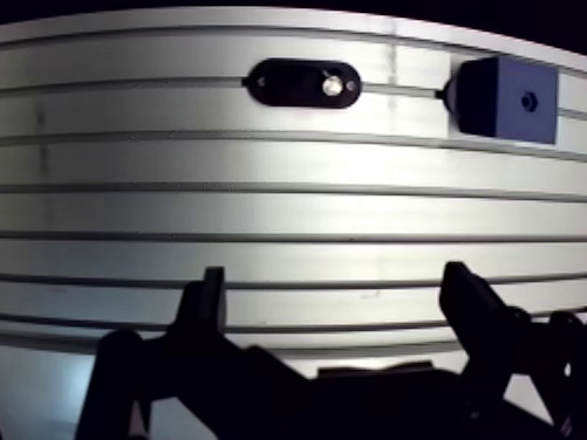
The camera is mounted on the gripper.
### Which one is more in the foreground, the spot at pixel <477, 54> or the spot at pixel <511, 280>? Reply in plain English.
That would be the spot at pixel <477, 54>.

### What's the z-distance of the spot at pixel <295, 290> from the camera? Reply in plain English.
45.7 centimetres from the camera.

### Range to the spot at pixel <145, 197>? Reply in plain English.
Somewhere near 41.6 centimetres.

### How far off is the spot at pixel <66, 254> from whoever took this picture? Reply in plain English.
Somewhere near 41.9 centimetres.

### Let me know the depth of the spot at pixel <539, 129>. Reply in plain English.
Estimated at 37.2 centimetres.

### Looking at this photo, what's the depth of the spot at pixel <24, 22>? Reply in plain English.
Approximately 35.8 centimetres.

